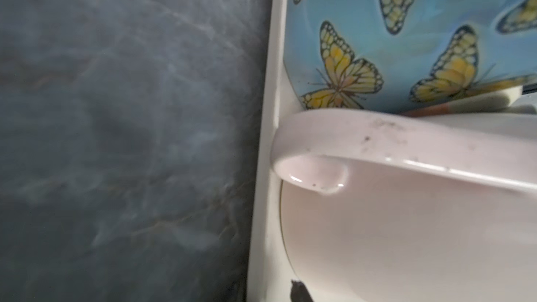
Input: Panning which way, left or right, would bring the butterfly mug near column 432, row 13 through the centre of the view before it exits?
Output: right
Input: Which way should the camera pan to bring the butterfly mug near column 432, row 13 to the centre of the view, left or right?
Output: right
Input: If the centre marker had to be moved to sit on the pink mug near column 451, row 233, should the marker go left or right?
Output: right
